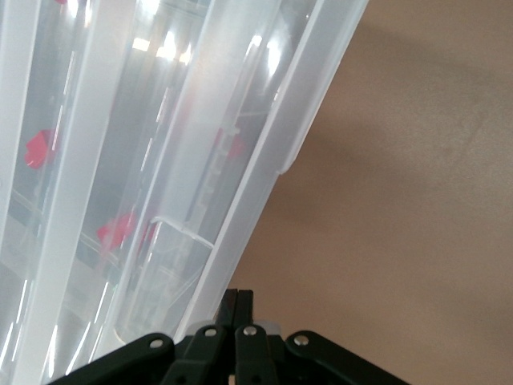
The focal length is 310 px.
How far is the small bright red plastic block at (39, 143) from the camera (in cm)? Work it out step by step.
Actual span: about 2.4 cm
Endpoints: (39, 131), (39, 167)
Apparent span = 167 - 131 = 36 px
Distance = focal length * actual span / apparent span = 310 * 2.4 / 36 = 20.7 cm
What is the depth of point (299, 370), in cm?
10.5
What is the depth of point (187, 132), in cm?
19.4
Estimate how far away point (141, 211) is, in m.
0.218
